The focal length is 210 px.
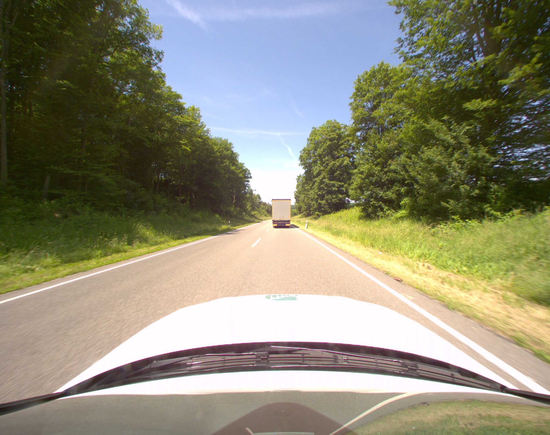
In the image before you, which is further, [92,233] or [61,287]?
[92,233]

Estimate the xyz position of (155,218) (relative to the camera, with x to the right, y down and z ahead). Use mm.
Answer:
(-12581, 166, 21008)

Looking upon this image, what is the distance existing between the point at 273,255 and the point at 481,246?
6.54m

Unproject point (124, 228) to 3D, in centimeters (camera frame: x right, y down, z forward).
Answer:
(-1074, 84, 1434)

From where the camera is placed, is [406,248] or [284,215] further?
[284,215]

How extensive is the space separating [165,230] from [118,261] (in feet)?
36.2

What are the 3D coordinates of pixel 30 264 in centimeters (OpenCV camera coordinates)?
(-788, 150, 654)

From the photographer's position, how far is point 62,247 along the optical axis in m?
8.74

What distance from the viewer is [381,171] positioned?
58.0 feet

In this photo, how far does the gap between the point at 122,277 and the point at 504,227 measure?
1174cm

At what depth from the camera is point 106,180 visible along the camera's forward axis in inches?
619

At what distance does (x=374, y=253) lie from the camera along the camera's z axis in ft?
27.0

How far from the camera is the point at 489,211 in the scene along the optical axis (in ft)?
28.1

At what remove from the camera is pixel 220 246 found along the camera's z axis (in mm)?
11080

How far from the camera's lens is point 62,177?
708 inches

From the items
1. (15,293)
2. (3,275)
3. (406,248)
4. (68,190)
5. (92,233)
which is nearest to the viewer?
(15,293)

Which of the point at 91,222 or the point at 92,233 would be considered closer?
the point at 92,233

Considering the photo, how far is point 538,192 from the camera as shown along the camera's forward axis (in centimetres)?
955

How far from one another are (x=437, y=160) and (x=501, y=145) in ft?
9.92

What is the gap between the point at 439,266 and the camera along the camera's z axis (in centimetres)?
604

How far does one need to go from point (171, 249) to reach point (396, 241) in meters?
10.4

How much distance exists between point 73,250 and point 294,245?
34.2ft

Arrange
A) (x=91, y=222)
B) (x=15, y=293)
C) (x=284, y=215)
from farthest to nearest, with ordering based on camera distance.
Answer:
(x=284, y=215)
(x=91, y=222)
(x=15, y=293)
